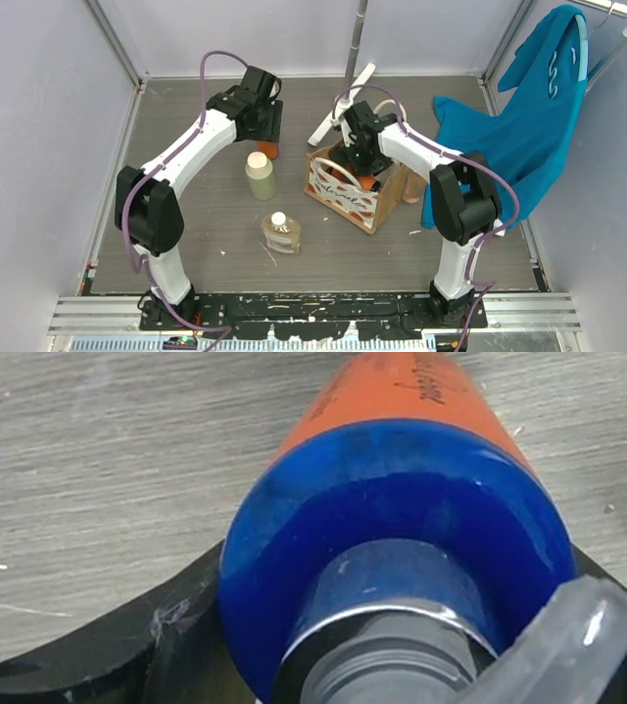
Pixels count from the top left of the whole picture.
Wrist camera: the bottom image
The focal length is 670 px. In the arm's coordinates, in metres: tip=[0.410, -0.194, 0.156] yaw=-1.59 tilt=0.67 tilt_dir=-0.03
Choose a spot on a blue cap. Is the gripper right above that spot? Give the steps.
Blue cap: pixel (402, 423)
Where the gripper would land: (395, 544)
Offset right in the image ≈ 0.001 m
Offset up in the image ≈ 0.032 m
Image right, in the arm's axes = (cos(yaw), sin(yaw)) = (cos(-1.59), sin(-1.59)) = (-0.019, -1.000)
Image up, in the arm's axes = (-sin(yaw), cos(yaw)) = (1.000, -0.019)
Move = offset right × image right + offset up × image up = 0.001 × (-0.019, -1.000) + 0.032 × (1.000, -0.019) = (0.032, -0.002) m
Goal = tip + move = (0.410, -0.194) + (0.032, -0.002) = (0.442, -0.196) m
Length of the move = √(0.032² + (-0.002)²) = 0.032 m
Lined up (within 0.02 m)? 0.032 ≥ 0.02, so no
